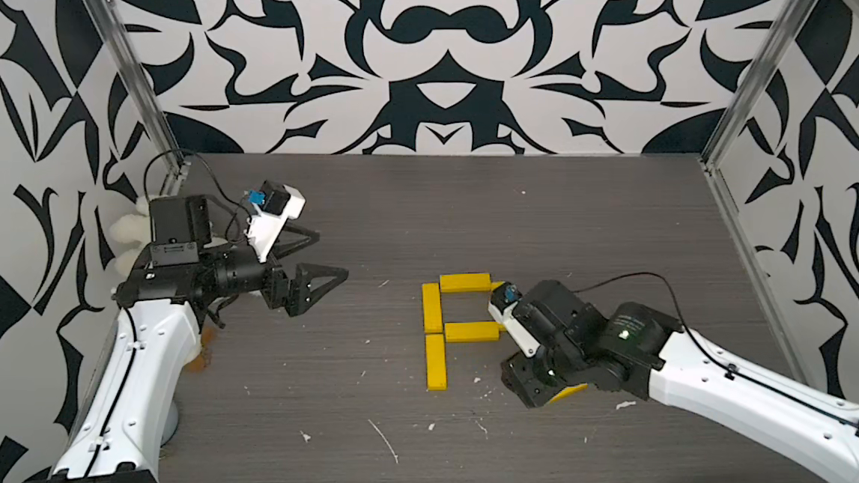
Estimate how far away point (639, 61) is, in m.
1.10
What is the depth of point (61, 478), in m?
0.41
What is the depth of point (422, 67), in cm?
110.3
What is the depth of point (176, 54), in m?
1.07
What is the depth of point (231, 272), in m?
0.67
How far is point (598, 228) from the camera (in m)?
1.16
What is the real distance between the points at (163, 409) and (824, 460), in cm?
54.5
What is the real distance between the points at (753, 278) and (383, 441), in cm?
76.2
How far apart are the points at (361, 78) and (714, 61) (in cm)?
68.4
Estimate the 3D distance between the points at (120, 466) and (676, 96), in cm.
112.7
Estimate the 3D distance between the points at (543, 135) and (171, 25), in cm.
76.4
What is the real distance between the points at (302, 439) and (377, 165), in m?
0.60
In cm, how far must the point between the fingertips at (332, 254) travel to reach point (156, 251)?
22.0
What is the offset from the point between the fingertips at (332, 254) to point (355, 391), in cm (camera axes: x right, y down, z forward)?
1.4, 22.8, 14.7
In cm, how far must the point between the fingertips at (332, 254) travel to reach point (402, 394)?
28.9
